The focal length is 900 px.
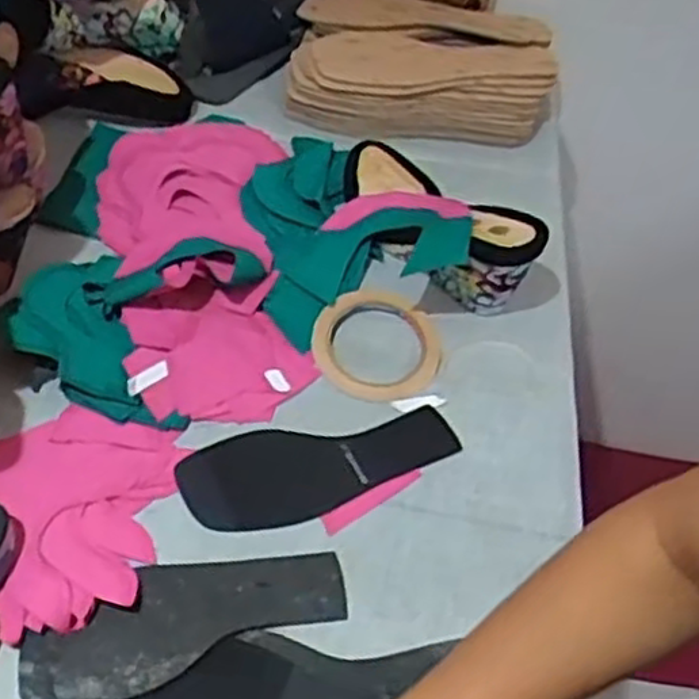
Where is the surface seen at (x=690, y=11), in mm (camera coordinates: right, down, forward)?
(380, -381, 1046)

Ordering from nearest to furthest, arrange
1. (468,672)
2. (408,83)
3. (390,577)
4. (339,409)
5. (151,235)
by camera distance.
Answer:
(468,672) < (390,577) < (339,409) < (151,235) < (408,83)

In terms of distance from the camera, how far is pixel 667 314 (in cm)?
134.0

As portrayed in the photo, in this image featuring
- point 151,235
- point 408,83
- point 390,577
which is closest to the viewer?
point 390,577

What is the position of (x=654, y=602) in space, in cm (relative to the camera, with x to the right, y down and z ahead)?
(14.0, 11.6, 43.2)

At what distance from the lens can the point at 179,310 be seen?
706 millimetres

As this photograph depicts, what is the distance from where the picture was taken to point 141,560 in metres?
0.60

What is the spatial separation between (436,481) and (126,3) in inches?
22.52

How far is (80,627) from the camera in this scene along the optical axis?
556mm

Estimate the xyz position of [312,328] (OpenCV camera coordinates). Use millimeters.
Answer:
(-31, -17, 736)

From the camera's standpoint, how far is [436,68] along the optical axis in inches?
35.34

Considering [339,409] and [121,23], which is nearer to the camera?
[339,409]

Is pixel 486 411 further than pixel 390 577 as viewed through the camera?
Yes

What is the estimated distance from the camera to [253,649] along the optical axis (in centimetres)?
56.4

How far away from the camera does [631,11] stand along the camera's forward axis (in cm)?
103.2

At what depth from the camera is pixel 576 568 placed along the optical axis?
1.462 feet

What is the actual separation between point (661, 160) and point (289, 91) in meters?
0.52

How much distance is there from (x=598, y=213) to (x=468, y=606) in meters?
0.76

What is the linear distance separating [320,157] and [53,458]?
0.38 meters

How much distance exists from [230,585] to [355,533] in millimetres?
95

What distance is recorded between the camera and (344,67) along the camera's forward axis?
881 millimetres

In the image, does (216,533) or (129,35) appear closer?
(216,533)

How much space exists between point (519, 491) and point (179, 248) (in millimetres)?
332
